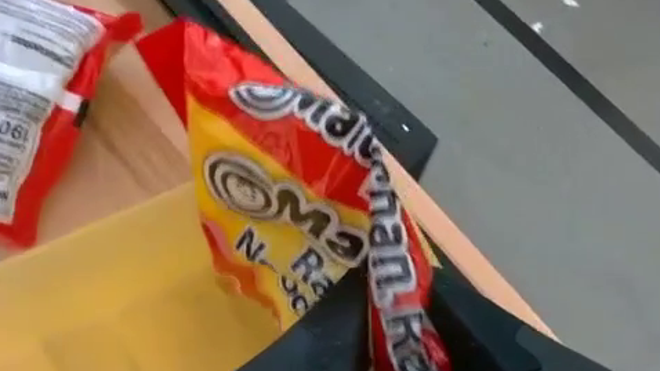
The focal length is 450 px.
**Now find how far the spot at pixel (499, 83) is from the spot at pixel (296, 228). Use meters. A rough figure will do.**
1.31 m

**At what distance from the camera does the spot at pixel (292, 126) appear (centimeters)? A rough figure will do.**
10 cm

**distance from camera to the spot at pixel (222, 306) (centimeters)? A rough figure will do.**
19 cm

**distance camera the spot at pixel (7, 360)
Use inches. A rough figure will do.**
7 in

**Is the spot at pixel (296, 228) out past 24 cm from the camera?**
No

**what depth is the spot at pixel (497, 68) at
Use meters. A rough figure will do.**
1.30 m

